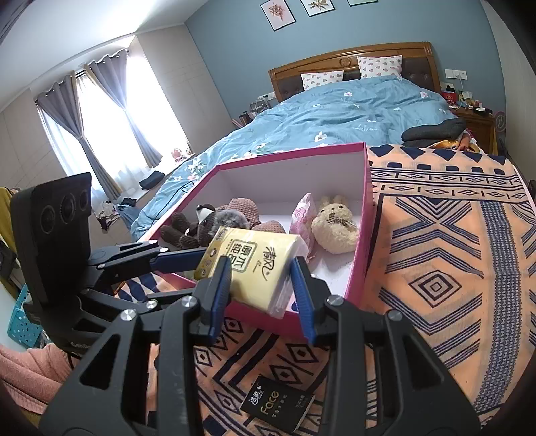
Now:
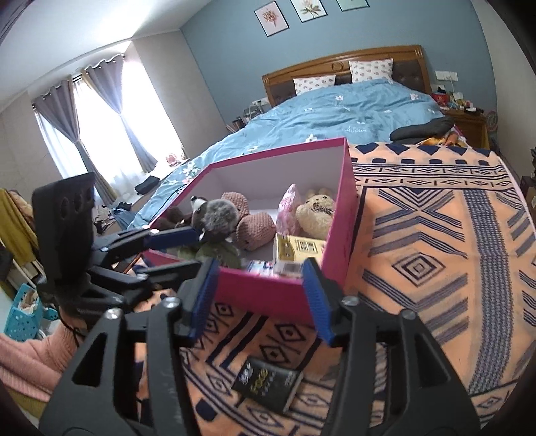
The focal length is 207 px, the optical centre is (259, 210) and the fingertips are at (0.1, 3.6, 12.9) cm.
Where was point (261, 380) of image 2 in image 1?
[271, 401]
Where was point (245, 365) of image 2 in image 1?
[255, 385]
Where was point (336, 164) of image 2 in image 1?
[355, 172]
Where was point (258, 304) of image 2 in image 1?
[268, 322]
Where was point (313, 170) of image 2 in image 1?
[328, 176]
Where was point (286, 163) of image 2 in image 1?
[300, 167]
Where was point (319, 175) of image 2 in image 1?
[335, 182]
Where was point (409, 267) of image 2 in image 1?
[426, 286]
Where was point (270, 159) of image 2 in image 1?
[282, 162]
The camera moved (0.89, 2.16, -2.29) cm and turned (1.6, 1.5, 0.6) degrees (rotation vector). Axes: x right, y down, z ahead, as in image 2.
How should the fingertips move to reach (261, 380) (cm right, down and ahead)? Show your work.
Same point in image 1: (271, 401)
Lens distortion: too large to triangulate
Depth by eye ≈ 15.1 cm
Right of the camera ≈ 0.1 cm
Down from the camera ≈ 16.6 cm
From the fingertips = (right, down, depth) - fingertips = (0.1, 16.6, 15.1) - (0.1, 3.6, 12.9) = (0.0, 13.0, 2.2) cm
If I closed now, would that point be between the fingertips? no
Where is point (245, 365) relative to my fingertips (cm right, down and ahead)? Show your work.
Same point in image 1: (255, 385)
Lens distortion: too large to triangulate
Depth by eye ≈ 17.1 cm
Right of the camera ≈ -1.5 cm
Down from the camera ≈ 16.2 cm
From the fingertips = (right, down, depth) - fingertips = (-1.5, 16.2, 17.1) - (0.1, 3.6, 12.9) = (-1.6, 12.6, 4.2) cm
If I closed now, would that point be between the fingertips? no
